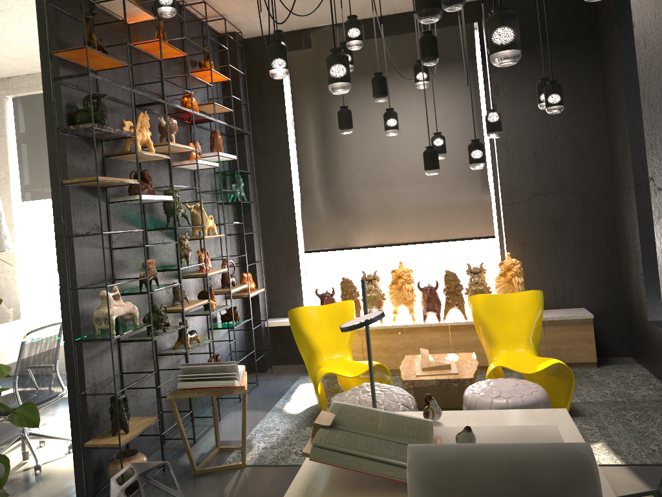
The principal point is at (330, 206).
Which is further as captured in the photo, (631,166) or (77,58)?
(631,166)

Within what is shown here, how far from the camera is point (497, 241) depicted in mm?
6519

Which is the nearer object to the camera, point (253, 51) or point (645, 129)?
point (645, 129)

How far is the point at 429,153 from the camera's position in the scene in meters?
4.57

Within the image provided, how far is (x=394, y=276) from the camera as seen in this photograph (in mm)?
5840

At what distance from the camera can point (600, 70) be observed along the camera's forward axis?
587 centimetres

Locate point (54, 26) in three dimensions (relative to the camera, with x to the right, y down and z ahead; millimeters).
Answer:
(-1823, -1187, 3772)

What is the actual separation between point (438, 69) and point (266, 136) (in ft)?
7.02

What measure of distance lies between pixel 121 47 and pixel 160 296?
80.1 inches

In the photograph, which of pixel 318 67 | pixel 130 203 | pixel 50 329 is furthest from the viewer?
pixel 318 67

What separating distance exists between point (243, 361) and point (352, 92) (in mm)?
3228

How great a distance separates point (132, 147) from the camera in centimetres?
456

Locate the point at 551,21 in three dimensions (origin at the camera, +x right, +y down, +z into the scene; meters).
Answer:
(2.31, -1.93, 5.97)

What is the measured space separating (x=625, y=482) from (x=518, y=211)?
3.14m

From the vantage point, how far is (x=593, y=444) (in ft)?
12.6

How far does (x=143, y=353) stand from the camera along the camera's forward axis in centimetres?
442

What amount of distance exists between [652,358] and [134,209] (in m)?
4.67

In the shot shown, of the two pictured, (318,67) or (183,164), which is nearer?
(183,164)

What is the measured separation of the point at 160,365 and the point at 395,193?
125 inches

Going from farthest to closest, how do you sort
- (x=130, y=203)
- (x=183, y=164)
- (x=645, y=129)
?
(x=183, y=164), (x=130, y=203), (x=645, y=129)

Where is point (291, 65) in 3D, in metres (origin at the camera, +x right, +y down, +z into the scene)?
(-0.47, -1.68, 6.79)

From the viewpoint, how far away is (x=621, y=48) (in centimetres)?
520

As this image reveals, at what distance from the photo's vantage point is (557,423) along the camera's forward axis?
2203mm
